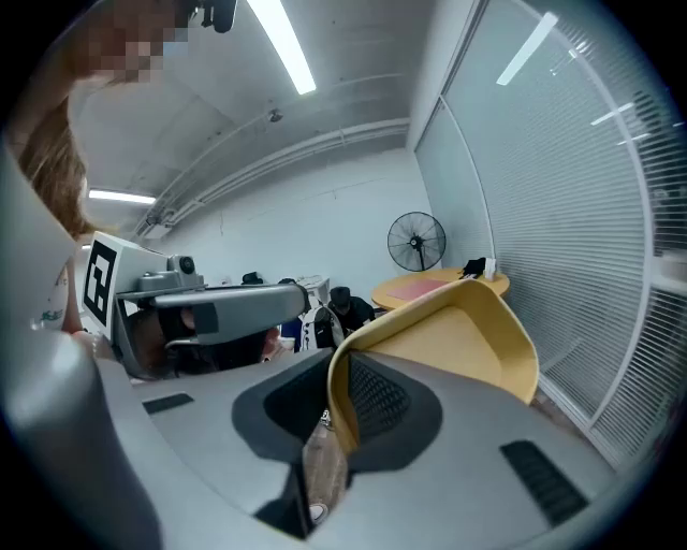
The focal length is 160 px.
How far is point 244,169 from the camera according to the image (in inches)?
79.24

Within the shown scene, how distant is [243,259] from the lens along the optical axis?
2692 millimetres

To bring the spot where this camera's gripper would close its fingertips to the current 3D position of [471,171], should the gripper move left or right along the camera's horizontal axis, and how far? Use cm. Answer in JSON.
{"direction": "right", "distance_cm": 106.0}

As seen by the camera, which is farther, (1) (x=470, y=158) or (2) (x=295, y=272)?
(2) (x=295, y=272)

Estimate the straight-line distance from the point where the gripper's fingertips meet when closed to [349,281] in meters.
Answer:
2.45

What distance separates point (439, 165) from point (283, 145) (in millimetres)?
2376

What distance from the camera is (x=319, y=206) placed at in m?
2.46

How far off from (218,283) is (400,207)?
364.9 centimetres

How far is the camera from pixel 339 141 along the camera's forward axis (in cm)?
191.5

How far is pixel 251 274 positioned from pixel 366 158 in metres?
2.77

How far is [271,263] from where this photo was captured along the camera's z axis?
2650 millimetres

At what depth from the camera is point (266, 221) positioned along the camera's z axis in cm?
257.1

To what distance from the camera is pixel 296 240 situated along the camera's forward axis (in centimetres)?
255.9

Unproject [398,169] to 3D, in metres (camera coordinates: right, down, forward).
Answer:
(0.844, -1.582, 2.205)

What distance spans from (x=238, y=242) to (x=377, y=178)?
2649mm

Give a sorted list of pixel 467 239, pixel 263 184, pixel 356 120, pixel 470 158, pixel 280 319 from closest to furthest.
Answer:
pixel 280 319 → pixel 470 158 → pixel 467 239 → pixel 356 120 → pixel 263 184

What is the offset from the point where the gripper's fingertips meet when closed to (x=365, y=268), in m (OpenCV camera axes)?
(0.334, -0.098, 2.386)

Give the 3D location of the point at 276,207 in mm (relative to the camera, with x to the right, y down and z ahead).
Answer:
(-1155, -1071, 2527)

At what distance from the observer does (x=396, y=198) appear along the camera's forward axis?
227.3cm

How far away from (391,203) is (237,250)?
2801mm

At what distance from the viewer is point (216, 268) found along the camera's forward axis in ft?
9.08

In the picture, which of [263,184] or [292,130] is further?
[263,184]

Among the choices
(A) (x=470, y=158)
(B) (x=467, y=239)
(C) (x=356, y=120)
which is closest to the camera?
(A) (x=470, y=158)

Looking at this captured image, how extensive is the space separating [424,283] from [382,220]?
147.2 centimetres

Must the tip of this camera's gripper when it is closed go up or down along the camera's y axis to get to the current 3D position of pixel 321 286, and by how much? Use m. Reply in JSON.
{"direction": "down", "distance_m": 0.173}

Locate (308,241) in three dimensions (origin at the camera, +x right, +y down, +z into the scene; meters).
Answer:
(-0.577, -0.479, 2.541)

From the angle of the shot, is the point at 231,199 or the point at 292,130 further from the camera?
the point at 231,199
